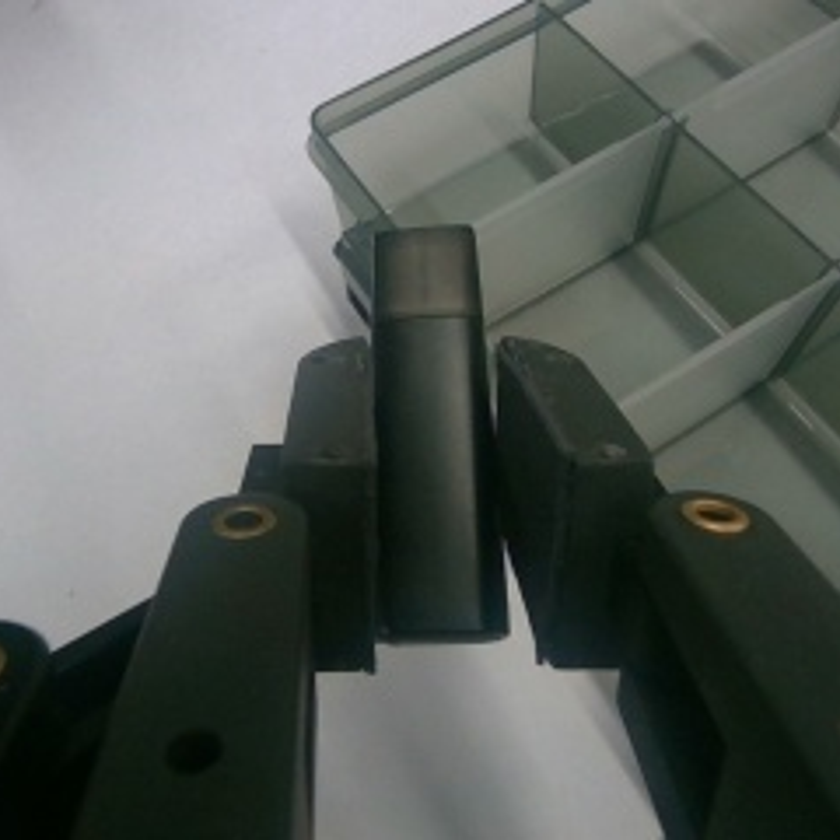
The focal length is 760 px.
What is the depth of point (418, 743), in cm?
15.4
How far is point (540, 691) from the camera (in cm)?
15.5
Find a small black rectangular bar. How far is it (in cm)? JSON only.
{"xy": [439, 568], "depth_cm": 9.3}
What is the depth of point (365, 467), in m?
0.078
